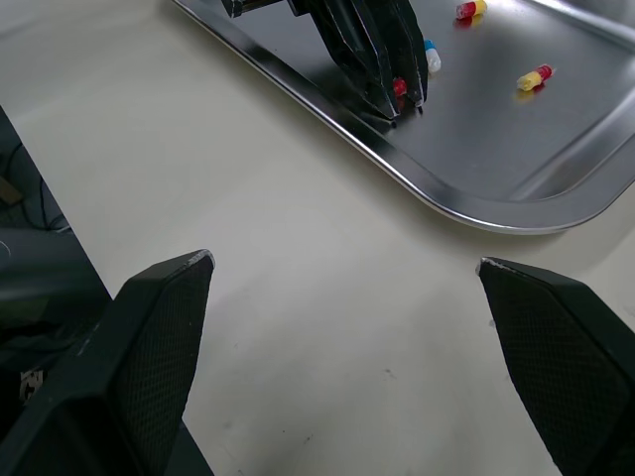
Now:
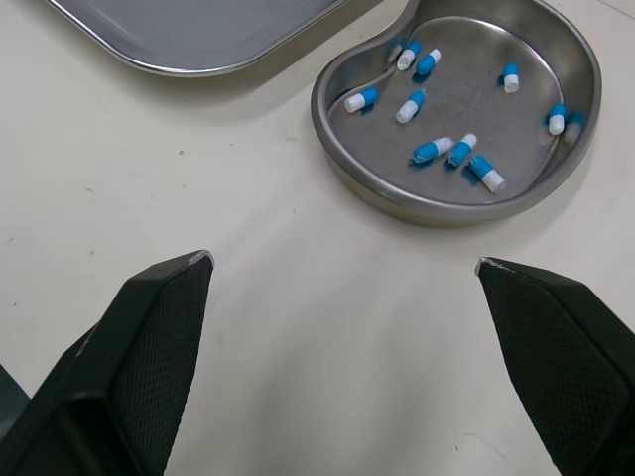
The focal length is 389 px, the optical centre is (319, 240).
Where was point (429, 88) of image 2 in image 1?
out of view
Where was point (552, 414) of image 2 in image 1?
on the gripper
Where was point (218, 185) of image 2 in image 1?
hidden
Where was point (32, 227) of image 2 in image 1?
[321, 420]
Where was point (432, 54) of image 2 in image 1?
out of view
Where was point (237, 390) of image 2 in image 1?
out of view
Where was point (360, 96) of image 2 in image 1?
out of view
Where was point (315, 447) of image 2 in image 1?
out of view
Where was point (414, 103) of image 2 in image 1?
out of view
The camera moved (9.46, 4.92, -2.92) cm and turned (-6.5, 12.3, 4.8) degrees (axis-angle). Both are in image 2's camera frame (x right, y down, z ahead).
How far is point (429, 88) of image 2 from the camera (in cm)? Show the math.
In image 1: out of view, so can't triangulate
Depth by eye ≈ 21.0 cm
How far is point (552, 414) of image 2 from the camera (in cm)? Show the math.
In image 1: it moves with the camera, so can't triangulate
Depth by eye ≈ 7.2 cm
